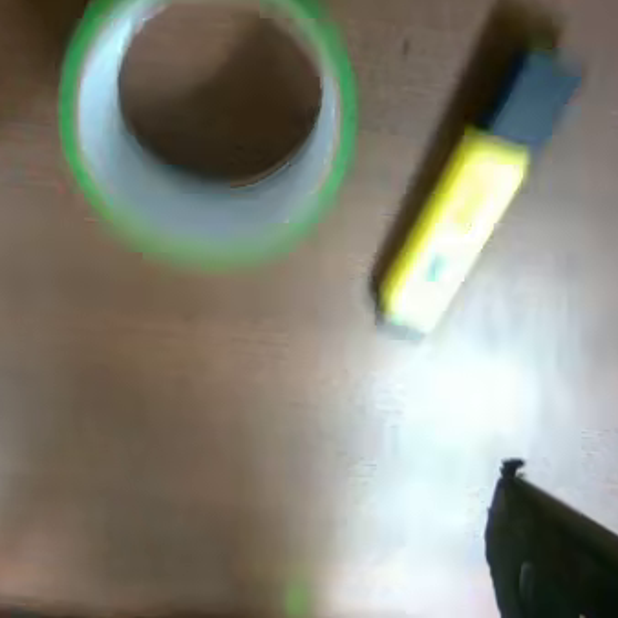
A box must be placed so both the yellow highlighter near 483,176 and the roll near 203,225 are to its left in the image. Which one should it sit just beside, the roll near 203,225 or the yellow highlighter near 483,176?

The yellow highlighter.

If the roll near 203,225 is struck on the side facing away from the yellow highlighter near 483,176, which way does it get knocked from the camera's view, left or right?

Right.

